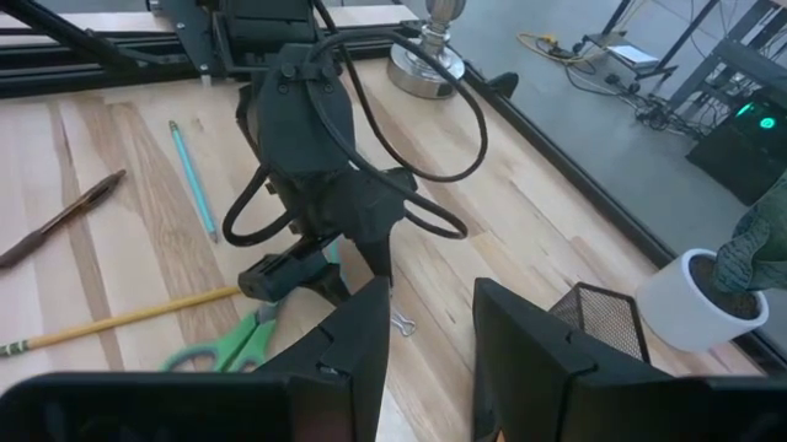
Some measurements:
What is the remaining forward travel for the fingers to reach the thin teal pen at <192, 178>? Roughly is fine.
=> 32 cm
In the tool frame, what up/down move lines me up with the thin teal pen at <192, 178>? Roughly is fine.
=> down: 5 cm
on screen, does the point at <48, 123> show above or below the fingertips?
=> above
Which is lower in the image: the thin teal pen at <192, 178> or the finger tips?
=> the finger tips
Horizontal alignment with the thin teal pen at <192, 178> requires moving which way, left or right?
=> left
